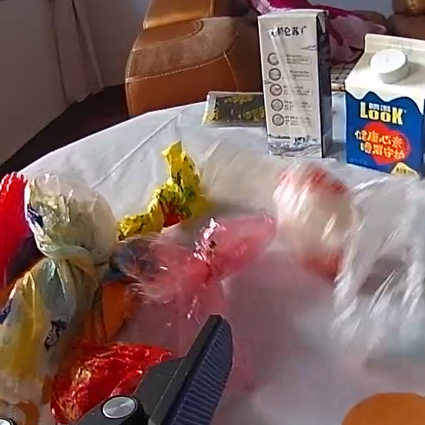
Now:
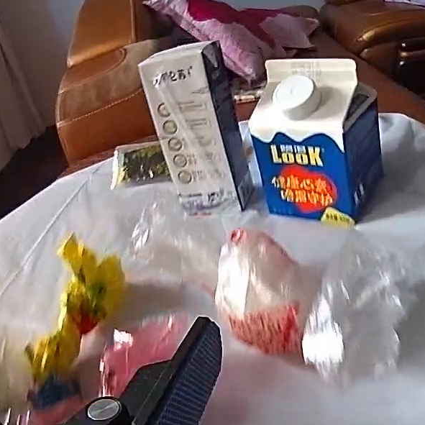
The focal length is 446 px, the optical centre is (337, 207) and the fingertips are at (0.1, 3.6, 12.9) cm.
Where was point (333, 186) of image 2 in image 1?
[407, 144]
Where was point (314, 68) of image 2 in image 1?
[407, 46]
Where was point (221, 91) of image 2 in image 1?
[323, 53]
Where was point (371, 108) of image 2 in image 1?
out of view
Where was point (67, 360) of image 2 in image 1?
[148, 238]
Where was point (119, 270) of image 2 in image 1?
[205, 186]
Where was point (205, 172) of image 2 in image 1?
[297, 118]
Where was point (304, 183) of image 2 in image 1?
[383, 139]
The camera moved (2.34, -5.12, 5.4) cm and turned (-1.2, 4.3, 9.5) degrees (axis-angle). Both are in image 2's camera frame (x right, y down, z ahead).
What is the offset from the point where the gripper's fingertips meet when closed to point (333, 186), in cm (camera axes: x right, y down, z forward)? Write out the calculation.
In image 1: (407, 144)
Lens distortion: small
Without the rotation = (407, 144) rotated by (1.2, -4.3, -9.5) degrees = (361, 127)
Disparity in y = 127 - 186 = -59 px
Pixels from centre = 127 - 207 = -80 px
Depth = (focal length * move down - pixels from centre * move ahead) / disparity = (446 * (-5.12) - (-80) * 5.4) / (-59) = (-2283.52 - (-432)) / (-59) = -1851.52 / (-59) = 31.4 cm
Right of the camera = (x - centre x) * depth / focal length = (333 - 337) * 31.4 / 446 = -0.3 cm
Down from the camera = (y - centre y) * depth / focal length = (186 - 207) * 31.4 / 446 = -1.5 cm
From the fingertips = (right, down, depth) - fingertips = (-0.3, -1.5, 31.4) - (0.1, 3.6, 12.9) = (-0.4, -5.1, 18.5) cm
Between the fingers? no
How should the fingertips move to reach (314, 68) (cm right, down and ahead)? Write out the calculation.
In image 1: (407, 46)
Lens distortion: too large to triangulate
Depth by eye: about 29.3 cm
Right of the camera: about -1.5 cm
Down from the camera: about -9.5 cm
From the fingertips = (right, down, depth) - fingertips = (-1.5, -9.5, 29.3) - (0.1, 3.6, 12.9) = (-1.6, -13.1, 16.4) cm
Between the fingers? no
